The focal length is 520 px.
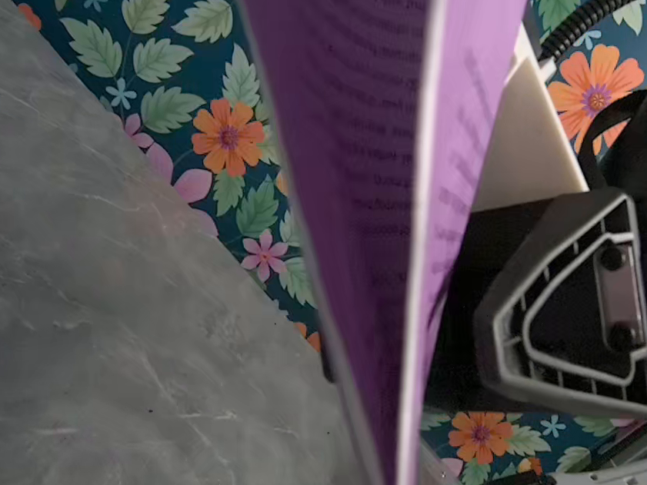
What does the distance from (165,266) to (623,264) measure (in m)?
0.425

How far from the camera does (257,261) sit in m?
0.681

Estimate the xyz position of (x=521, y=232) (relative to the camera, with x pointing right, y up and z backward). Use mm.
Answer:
(54, 2, -132)

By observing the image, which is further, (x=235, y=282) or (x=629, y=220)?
(x=235, y=282)

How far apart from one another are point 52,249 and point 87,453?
14.7 cm

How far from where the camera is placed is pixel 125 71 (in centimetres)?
64.1

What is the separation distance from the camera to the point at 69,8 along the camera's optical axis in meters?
0.629

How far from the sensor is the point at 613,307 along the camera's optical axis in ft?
0.447

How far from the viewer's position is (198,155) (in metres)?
0.655

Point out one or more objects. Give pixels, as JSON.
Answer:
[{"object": "paper", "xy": [363, 93]}]

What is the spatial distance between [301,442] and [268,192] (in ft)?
0.947

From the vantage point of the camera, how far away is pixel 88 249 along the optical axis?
0.427 meters

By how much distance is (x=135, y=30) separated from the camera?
2.055 ft

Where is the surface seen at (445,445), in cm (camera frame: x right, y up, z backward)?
(17.6, -26.9, -71.1)

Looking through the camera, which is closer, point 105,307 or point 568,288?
point 568,288

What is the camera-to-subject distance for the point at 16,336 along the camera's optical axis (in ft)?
1.070

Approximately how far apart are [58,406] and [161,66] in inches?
16.66
